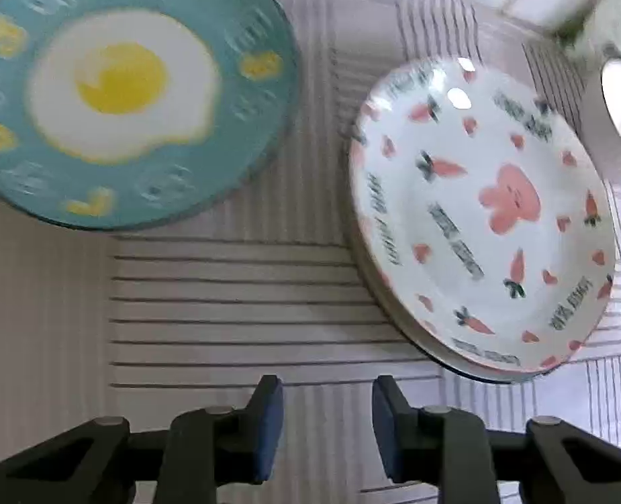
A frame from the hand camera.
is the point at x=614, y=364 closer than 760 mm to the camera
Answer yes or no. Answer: Yes.
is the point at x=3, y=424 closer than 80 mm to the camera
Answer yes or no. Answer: No.
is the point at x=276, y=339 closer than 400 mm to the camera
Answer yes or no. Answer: Yes.
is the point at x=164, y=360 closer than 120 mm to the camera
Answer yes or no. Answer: No.
